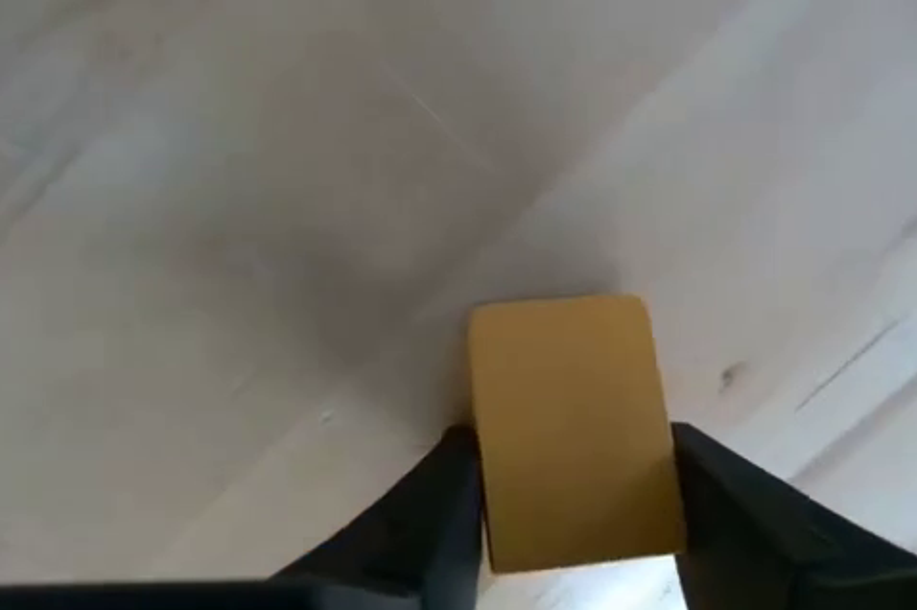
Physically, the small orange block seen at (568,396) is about 4cm in length.
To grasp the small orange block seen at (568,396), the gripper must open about 3cm.
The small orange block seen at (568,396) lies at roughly 10cm from the camera.
